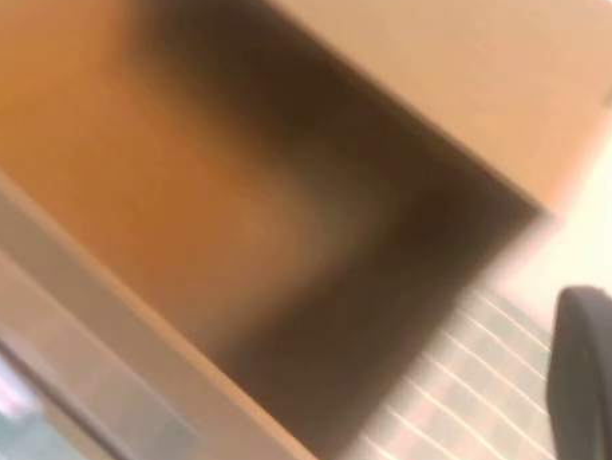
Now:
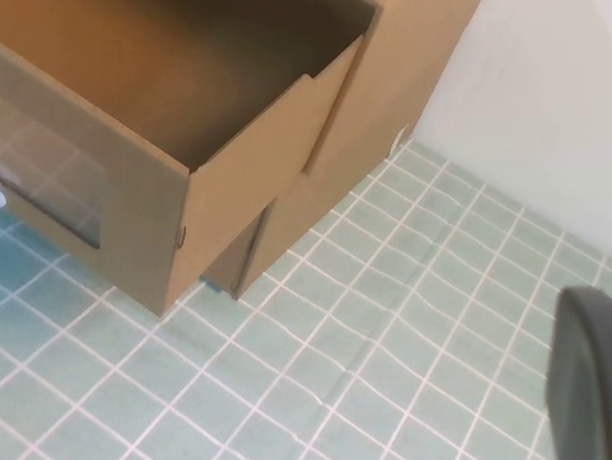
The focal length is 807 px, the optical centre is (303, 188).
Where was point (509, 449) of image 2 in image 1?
out of view
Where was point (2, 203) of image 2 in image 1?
[33, 411]
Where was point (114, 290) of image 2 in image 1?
hidden
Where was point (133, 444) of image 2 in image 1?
out of view
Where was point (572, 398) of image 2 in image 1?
on the gripper
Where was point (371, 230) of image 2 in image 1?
[415, 381]
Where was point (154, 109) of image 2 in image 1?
[216, 265]
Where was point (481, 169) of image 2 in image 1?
[527, 306]
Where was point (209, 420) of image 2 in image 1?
out of view
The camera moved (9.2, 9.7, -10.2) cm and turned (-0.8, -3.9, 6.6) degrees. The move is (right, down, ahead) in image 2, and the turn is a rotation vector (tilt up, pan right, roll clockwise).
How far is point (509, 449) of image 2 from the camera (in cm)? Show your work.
In image 1: out of view, so can't triangulate
Estimated depth ≈ 62.6 cm
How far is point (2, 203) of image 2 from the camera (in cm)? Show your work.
In image 1: (33, 411)
Lens distortion: small
Corrected for the turn = (33, 411) rotated by (0.8, 3.9, -6.6) degrees = (120, 421)
Disparity in y = 421 − 203 = 218 px
Pixels from centre = 421 − 188 = 233 px
Depth = (focal length × move down − pixels from centre × move ahead) / disparity = (807 × 9.7 − 233 × (-10.2)) / 218 = (7827.9 − (-2376.6)) / 218 = 10204.5 / 218 = 46.8 cm
